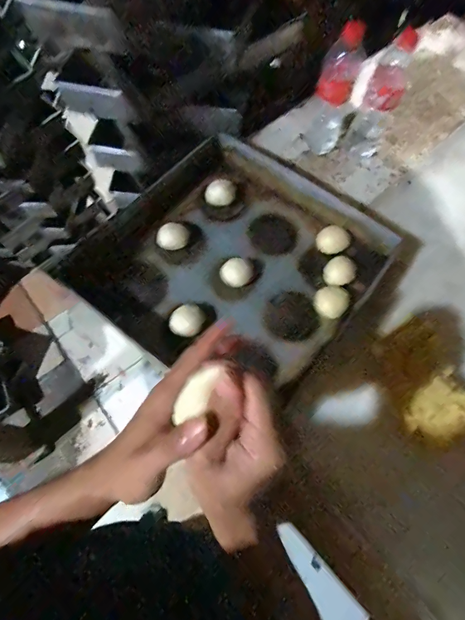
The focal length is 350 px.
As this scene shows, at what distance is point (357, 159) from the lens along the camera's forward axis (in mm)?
762

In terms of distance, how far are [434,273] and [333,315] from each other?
28.6cm

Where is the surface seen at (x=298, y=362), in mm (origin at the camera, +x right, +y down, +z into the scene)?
(106, 83, 567)

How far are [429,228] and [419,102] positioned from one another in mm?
326

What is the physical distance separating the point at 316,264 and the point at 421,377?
0.247 m

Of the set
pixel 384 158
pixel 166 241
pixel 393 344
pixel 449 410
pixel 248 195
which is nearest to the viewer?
pixel 449 410

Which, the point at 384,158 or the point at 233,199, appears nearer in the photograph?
the point at 233,199

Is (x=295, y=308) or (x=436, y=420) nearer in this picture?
(x=436, y=420)

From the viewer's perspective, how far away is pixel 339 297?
0.602 m

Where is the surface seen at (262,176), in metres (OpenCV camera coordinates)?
(0.059, -0.260, 0.691)

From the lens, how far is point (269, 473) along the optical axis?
9.11 inches

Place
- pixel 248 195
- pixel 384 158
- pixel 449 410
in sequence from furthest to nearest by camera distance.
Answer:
pixel 384 158, pixel 248 195, pixel 449 410

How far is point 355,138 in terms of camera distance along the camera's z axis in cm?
75.6

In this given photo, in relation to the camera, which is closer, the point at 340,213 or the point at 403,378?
the point at 403,378

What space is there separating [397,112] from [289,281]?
0.532 m

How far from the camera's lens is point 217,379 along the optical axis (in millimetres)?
241

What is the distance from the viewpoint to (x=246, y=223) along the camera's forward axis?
68.4 cm

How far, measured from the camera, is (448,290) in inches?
27.81

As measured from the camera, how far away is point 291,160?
2.430 feet

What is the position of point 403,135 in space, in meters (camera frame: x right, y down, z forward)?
(0.383, -0.391, 0.793)

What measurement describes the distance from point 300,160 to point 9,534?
0.754m

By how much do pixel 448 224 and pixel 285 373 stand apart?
0.495m

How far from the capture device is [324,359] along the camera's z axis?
0.569 m
